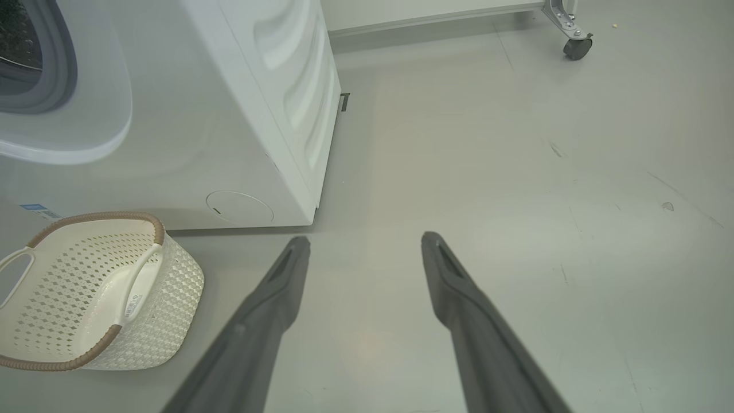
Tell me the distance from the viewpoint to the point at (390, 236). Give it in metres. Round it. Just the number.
0.51
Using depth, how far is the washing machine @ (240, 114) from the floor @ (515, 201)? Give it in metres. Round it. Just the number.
0.46
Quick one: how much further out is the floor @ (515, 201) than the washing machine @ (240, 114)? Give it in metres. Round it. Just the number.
0.19
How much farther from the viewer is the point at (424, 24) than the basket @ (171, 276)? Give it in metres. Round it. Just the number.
0.47
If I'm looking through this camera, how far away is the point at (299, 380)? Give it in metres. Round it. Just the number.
0.40
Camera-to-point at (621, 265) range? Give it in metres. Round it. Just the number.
0.42
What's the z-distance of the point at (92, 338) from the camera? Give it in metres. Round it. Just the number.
0.48
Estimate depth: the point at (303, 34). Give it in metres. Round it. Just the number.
0.48
